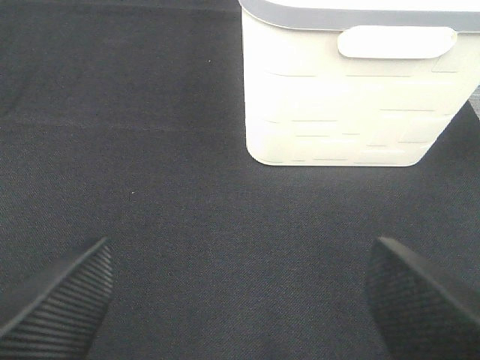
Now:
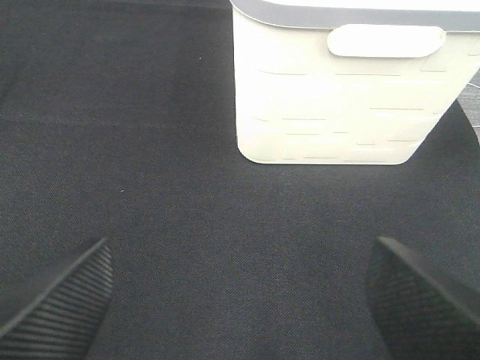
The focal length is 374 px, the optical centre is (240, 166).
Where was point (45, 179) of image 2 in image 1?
[57, 181]
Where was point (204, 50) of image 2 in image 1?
[213, 53]
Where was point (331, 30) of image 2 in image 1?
[341, 31]
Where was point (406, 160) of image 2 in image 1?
[417, 161]
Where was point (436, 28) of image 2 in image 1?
[448, 29]
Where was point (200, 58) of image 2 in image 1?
[209, 60]
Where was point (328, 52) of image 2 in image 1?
[338, 53]
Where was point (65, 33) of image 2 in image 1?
[76, 37]
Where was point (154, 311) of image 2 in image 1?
[165, 312]
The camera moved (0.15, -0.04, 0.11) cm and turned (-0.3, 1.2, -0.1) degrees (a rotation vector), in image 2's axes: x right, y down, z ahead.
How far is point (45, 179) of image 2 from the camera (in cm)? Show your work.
In image 1: (57, 181)
Lens distortion: small
Corrected for the turn = (57, 181) rotated by (0.3, -1.2, 0.1) degrees = (47, 179)
Disparity in x = 47 − 45 = 2 px, too small to triangulate
Estimated depth ≈ 41.8 cm
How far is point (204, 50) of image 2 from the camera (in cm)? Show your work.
In image 1: (213, 53)
Lens distortion: small
Corrected for the turn = (213, 53) rotated by (0.3, -1.2, 0.1) degrees = (205, 51)
Disparity in x = 205 − 204 = 1 px, too small to triangulate
Estimated depth ≈ 58.0 cm
